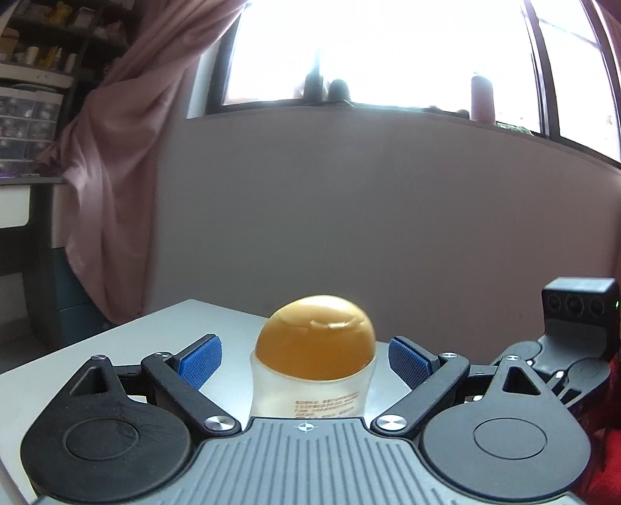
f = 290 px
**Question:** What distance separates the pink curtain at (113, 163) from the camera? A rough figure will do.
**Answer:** The pink curtain at (113, 163) sits about 86 cm away.

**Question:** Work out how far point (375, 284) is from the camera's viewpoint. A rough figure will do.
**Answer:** Looks like 80 cm.

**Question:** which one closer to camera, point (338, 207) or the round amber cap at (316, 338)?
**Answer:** Looks like the round amber cap at (316, 338).

